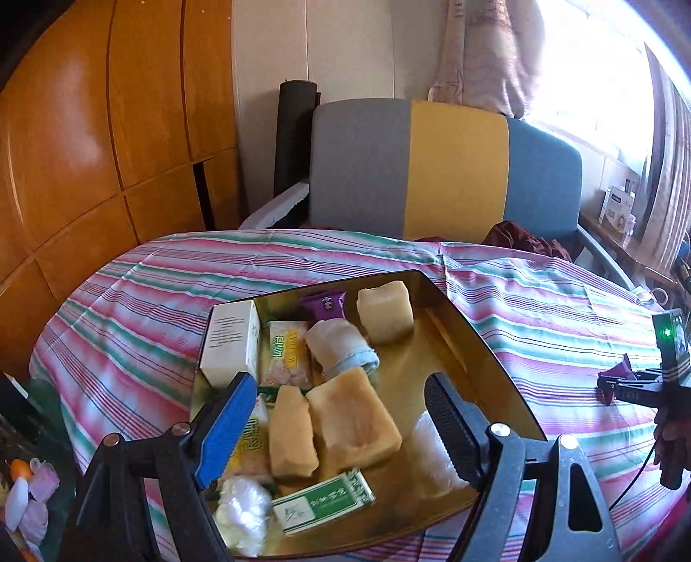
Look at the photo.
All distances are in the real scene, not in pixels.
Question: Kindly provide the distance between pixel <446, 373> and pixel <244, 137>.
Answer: 144.2 centimetres

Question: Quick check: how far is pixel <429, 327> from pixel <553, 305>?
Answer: 26.4 centimetres

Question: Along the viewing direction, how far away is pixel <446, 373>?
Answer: 27.1 centimetres

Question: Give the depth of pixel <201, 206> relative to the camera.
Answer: 103.6 centimetres

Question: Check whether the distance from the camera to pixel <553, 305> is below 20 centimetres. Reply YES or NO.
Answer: NO

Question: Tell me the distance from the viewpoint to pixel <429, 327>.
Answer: 32.4 centimetres

